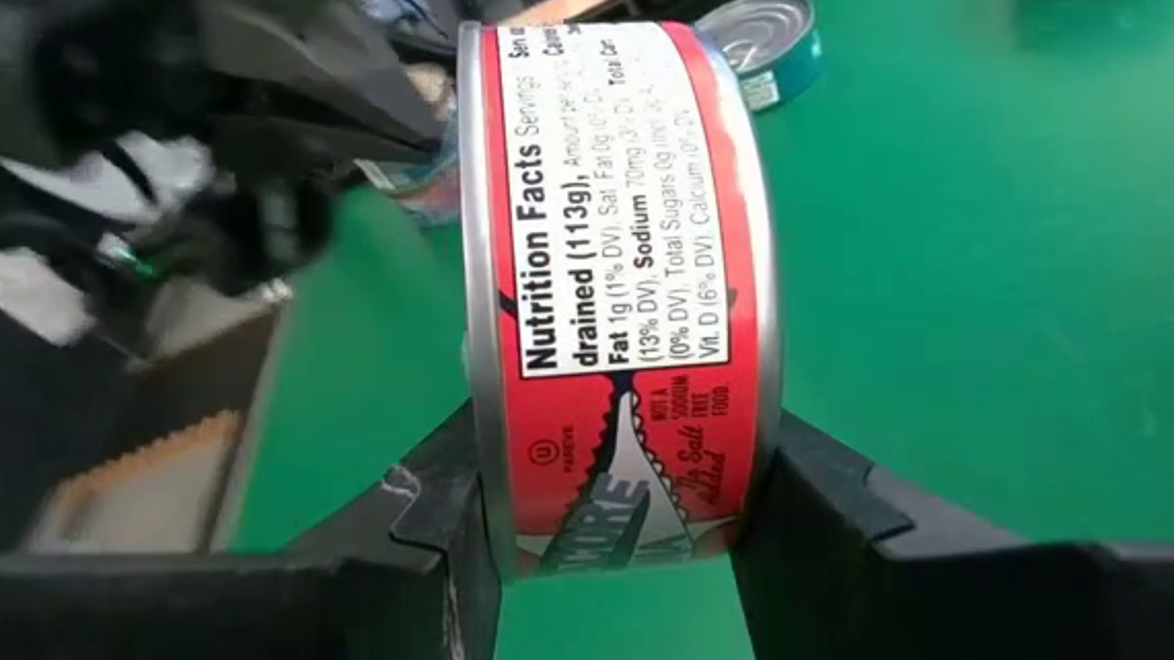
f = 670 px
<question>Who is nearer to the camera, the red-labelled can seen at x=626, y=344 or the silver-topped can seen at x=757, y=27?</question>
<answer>The red-labelled can.</answer>
